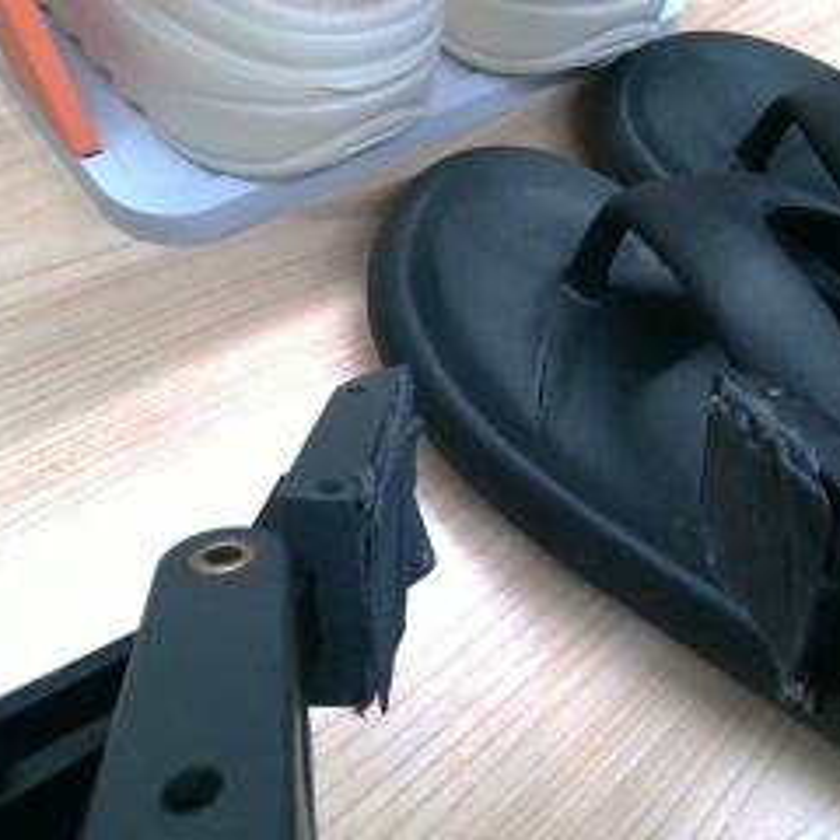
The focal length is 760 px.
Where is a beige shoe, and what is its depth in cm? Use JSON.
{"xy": [271, 82], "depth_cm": 18.3}
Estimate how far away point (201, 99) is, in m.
0.192
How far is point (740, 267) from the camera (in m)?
0.171
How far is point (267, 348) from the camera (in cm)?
20.2
